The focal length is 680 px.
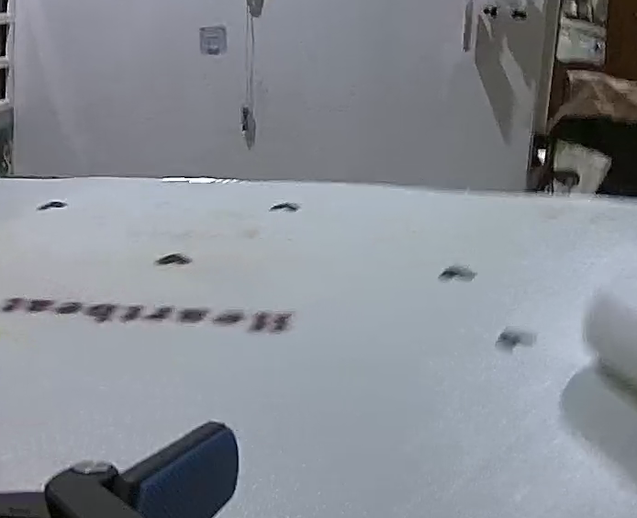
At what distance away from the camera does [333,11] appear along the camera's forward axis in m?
1.269

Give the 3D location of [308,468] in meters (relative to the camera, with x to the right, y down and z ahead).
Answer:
(-0.007, 0.098, 0.311)

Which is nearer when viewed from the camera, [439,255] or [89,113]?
[439,255]

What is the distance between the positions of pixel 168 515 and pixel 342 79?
1271 millimetres

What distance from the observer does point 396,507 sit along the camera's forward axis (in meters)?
0.284

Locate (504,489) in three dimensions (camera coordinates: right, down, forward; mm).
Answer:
(82, 105, 290)

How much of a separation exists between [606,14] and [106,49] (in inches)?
105.32

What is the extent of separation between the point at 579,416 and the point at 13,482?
29.4 cm

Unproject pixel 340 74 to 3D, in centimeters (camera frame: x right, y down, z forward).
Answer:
(3.5, -36.0, 131.1)

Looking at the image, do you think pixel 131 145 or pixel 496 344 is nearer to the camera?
pixel 496 344

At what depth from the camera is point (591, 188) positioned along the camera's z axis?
125.2 centimetres

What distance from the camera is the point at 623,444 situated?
31.6 centimetres

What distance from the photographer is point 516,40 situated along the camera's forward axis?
1.250m

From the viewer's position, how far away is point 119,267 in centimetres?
53.8

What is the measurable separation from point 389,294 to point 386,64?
898 millimetres

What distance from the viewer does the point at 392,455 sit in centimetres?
31.9

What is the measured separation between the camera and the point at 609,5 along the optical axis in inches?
119.98

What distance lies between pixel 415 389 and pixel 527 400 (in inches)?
2.48

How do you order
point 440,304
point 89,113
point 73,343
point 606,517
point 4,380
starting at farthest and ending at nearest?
point 89,113 > point 440,304 > point 73,343 > point 4,380 > point 606,517

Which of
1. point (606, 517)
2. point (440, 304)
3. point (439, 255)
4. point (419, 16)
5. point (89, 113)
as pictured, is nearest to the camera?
point (606, 517)

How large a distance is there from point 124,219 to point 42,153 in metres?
0.904

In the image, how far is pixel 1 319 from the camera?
0.450 metres

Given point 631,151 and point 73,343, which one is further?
point 631,151
